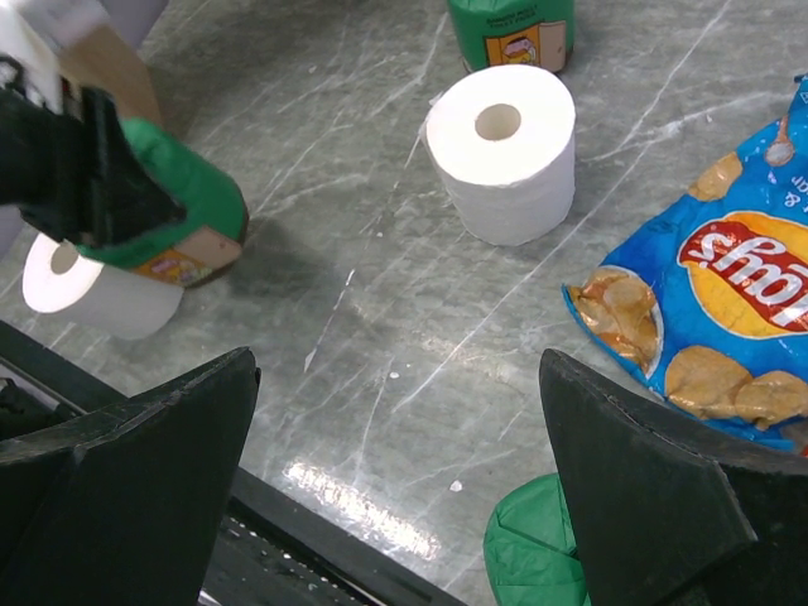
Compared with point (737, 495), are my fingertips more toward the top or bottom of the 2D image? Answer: top
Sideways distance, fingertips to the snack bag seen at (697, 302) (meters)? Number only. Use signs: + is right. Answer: 0.211
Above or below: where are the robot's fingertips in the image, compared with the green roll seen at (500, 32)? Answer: below
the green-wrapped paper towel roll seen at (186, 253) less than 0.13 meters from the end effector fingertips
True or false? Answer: false
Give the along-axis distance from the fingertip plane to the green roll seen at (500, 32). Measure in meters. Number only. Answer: 0.370
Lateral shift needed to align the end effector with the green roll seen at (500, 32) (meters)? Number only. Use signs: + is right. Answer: 0.077
